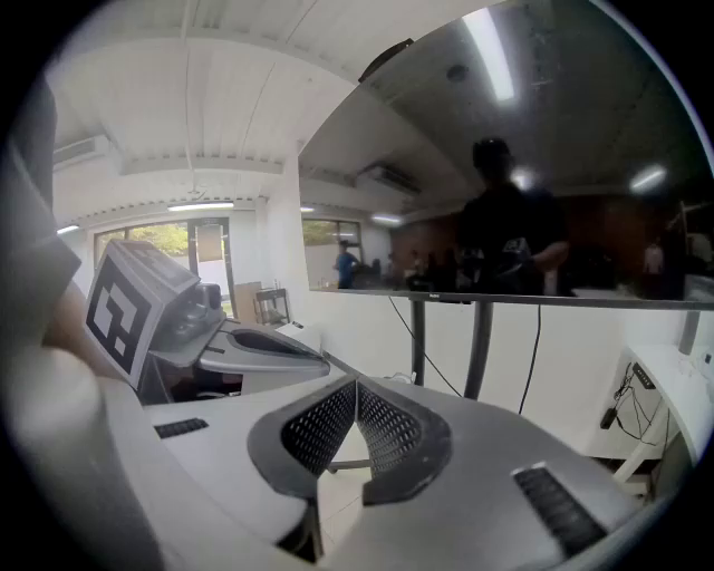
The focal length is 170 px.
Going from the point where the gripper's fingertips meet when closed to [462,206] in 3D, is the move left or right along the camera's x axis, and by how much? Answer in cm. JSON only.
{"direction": "right", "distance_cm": 19.5}

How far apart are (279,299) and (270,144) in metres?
2.53

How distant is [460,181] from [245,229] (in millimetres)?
4324

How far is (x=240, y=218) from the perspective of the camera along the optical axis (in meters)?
3.29

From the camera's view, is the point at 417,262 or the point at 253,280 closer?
the point at 417,262

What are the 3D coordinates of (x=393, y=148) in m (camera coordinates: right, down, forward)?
(0.085, -0.333, 0.334)

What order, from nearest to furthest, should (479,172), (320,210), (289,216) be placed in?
(479,172) → (320,210) → (289,216)

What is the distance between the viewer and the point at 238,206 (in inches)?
125.14

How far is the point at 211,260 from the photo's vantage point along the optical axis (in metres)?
3.08

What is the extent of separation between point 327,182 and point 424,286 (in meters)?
0.50

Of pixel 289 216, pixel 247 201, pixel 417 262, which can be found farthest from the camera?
pixel 247 201

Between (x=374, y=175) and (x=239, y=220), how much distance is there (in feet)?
13.80

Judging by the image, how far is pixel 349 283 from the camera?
548 mm

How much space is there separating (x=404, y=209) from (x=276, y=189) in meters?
3.26

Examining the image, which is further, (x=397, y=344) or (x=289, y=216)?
(x=289, y=216)

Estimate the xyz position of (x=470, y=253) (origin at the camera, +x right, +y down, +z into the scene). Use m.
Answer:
(0.199, -0.059, 0.264)

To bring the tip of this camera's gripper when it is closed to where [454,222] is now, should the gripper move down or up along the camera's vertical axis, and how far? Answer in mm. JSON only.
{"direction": "up", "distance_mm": 173}

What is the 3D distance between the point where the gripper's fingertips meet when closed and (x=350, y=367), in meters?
1.62

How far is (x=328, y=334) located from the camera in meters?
1.78

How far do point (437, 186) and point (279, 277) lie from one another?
3.13m

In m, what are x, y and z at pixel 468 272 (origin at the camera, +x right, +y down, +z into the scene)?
(0.198, -0.026, 0.272)

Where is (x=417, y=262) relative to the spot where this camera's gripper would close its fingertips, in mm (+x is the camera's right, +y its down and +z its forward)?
(136, -106, 244)

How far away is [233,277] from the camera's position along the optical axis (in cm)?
333.4

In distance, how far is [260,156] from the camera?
190.7 centimetres

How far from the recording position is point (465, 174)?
240 mm

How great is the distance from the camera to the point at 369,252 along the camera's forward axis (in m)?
0.46
